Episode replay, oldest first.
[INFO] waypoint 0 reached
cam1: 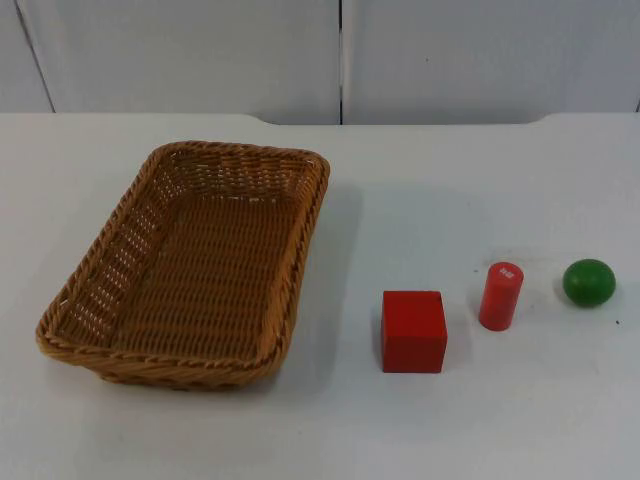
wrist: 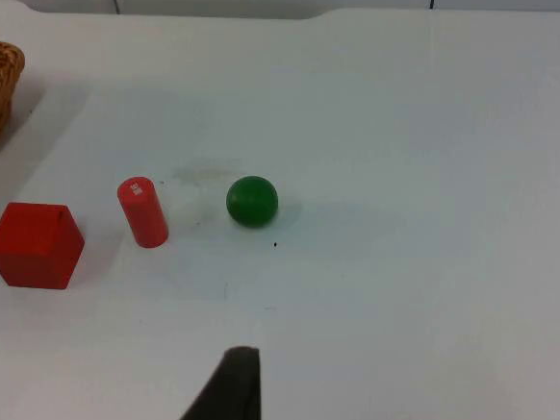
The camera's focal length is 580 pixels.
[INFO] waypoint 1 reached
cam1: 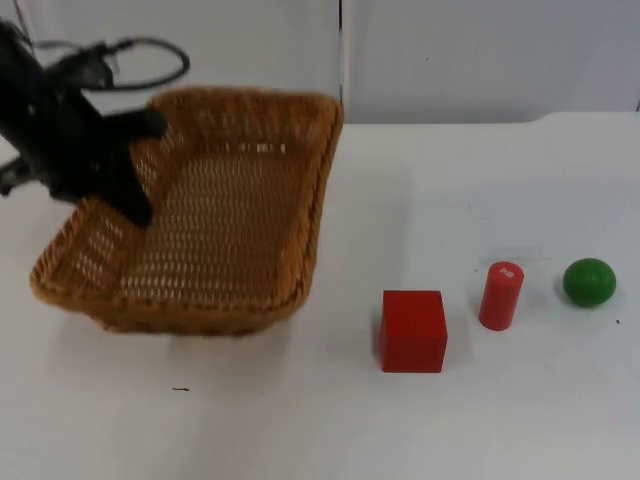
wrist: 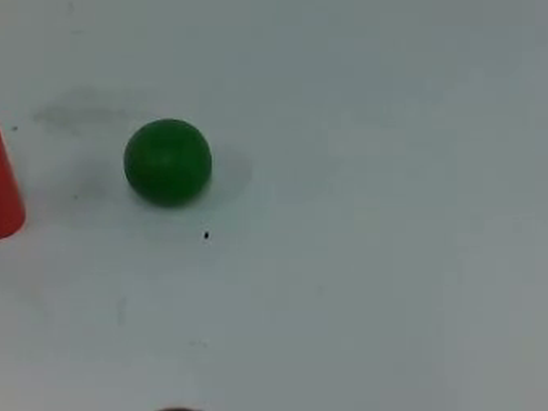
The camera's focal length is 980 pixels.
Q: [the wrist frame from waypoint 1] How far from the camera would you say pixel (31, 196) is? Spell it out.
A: fifty-one centimetres
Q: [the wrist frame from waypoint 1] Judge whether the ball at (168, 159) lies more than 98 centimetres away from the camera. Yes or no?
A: no
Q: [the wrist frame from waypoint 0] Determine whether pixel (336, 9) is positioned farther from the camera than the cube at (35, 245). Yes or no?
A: yes
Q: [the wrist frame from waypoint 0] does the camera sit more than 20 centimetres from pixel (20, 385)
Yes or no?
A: yes
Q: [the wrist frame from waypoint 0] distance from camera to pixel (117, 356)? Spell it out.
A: forty-three centimetres
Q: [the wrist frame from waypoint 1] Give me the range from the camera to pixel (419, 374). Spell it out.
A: forty-four centimetres
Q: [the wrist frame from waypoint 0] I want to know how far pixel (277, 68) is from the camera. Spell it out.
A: sixty-seven centimetres
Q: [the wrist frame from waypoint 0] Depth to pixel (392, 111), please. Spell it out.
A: sixty-one centimetres
